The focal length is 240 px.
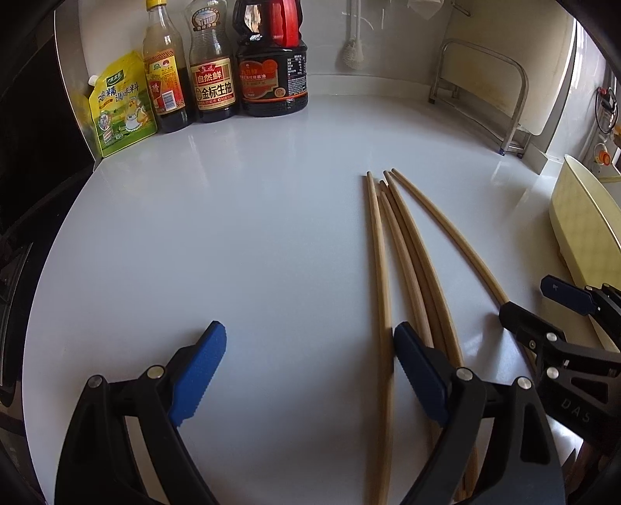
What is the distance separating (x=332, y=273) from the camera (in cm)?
14.3

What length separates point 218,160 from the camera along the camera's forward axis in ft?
0.730

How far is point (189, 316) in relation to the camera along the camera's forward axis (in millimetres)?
126

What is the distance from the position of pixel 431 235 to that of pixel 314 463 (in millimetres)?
165

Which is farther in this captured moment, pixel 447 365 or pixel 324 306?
pixel 324 306

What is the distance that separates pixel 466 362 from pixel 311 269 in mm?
111

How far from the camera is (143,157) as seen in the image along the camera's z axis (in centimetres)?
25.0

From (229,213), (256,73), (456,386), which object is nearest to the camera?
(456,386)

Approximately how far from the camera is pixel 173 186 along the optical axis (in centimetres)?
20.1

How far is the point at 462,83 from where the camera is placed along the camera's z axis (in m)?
0.283

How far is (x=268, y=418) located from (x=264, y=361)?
0.031 meters

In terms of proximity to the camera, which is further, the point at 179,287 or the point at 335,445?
the point at 179,287

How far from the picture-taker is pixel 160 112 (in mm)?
255

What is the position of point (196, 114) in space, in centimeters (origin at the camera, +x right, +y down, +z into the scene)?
(-18.3, -23.5, 30.1)

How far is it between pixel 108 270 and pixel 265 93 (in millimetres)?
280

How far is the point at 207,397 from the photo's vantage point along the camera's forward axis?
0.328ft

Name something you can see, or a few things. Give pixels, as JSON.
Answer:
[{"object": "yellow pouch", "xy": [118, 113]}]

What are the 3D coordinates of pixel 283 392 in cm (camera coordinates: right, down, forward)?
(-1.3, 6.5, 10.4)
